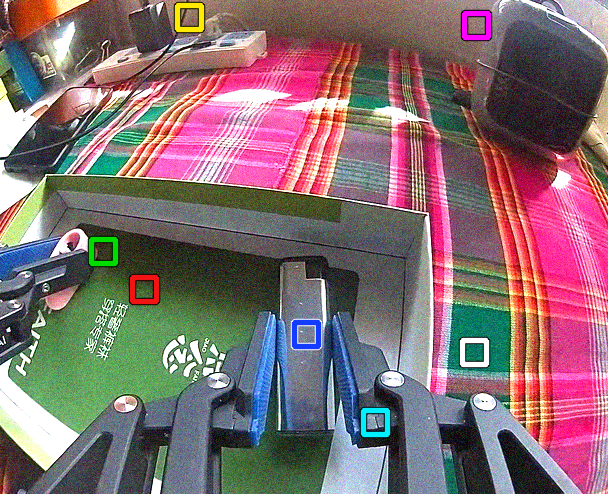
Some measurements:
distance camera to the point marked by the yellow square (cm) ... 39
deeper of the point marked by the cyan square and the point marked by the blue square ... point marked by the blue square
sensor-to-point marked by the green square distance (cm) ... 16
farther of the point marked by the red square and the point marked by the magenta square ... point marked by the magenta square
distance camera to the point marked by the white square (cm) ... 12
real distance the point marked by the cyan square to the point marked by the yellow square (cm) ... 58
